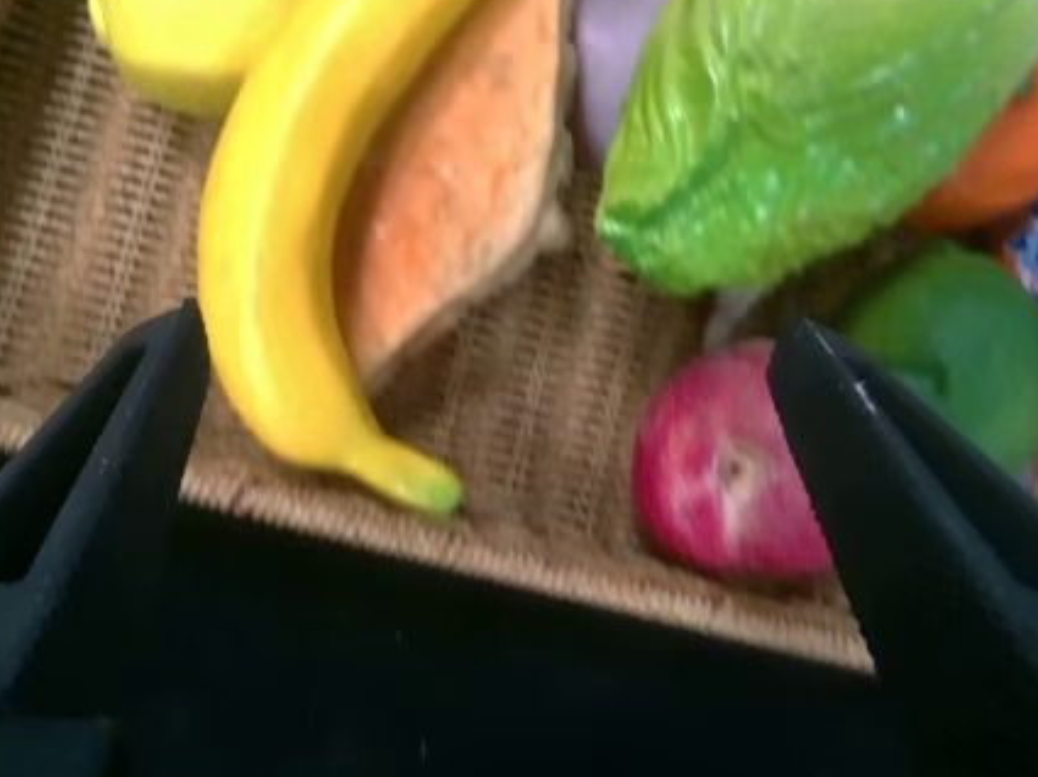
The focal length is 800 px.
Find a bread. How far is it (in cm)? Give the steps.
Location: (453, 216)
Edge pixels: (397, 112), (568, 235)
Span in pixels = √((568 − 397)² + (235 − 112)²) = 211 px
Actual span ≈ 5.8 cm
Depth = focal length × actual span / span in pixels = 800 × 5.8 / 211 = 22.0 cm
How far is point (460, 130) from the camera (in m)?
0.215
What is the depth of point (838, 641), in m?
0.211
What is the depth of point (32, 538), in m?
0.085
